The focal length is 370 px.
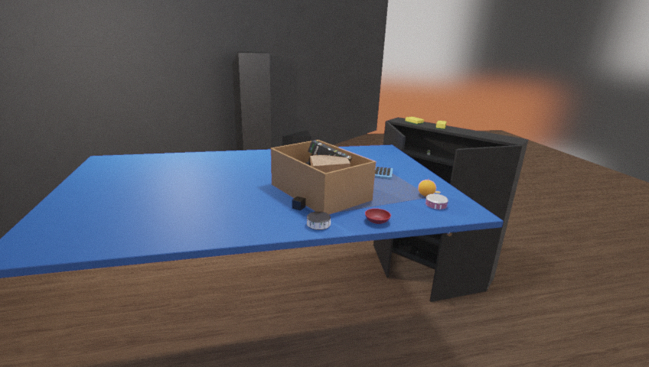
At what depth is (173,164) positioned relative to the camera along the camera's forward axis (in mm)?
1853

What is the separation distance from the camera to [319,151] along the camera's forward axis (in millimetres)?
1542

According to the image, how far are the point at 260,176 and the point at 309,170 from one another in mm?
434

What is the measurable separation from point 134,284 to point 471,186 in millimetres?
2224

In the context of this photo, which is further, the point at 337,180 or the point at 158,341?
the point at 158,341

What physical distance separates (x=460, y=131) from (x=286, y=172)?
1.38 m

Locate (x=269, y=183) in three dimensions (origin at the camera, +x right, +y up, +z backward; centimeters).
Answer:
(-25.2, 0.2, -167.0)

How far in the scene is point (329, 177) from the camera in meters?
1.33

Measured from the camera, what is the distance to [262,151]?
2107 millimetres

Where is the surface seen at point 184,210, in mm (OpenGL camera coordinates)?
(-530, -102, -1387)

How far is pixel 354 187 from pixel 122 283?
188.2cm

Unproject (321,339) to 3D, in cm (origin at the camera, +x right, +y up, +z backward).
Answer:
(-1.9, -87.1, -204.5)

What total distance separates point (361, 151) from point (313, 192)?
846 mm

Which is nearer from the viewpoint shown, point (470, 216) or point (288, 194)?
point (470, 216)

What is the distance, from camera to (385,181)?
1.74m

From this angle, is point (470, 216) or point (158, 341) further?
point (158, 341)

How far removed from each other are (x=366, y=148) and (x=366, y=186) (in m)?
0.79

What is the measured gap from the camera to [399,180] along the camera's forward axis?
5.743ft

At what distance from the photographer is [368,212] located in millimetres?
1380

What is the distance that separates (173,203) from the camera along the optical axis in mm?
1438

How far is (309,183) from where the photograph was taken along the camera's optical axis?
1.41 meters
